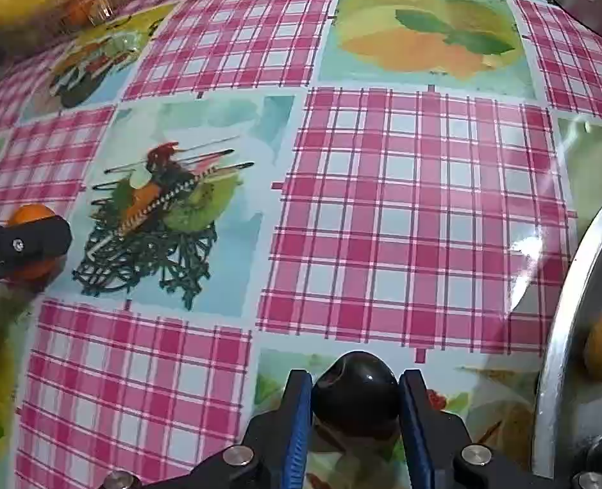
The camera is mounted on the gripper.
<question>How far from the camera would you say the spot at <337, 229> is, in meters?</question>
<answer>Roughly 0.153 meters.</answer>
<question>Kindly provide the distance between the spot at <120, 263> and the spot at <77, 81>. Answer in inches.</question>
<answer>Close to 6.9 inches.</answer>
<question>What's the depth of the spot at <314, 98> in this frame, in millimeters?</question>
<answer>185 millimeters, roughly.</answer>
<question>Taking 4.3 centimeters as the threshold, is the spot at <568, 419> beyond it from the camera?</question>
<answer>yes</answer>
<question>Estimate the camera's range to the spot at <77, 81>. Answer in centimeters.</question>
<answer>Somewhere near 24.4 centimeters.</answer>
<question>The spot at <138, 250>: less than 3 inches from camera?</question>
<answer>no</answer>
